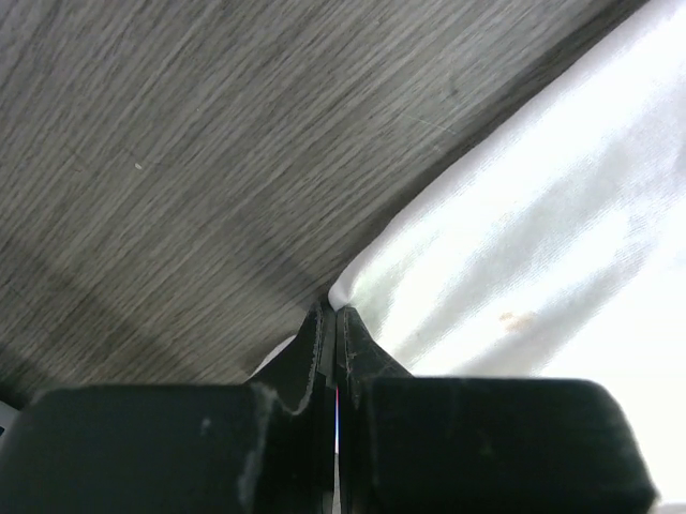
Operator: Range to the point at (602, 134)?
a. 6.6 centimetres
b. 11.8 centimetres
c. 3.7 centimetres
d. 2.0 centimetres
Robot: b
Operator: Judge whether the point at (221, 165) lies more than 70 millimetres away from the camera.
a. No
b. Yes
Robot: b
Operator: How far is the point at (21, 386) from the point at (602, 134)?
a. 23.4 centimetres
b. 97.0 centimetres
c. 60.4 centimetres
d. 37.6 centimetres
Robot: a
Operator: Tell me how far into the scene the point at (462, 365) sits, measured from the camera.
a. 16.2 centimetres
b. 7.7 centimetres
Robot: a
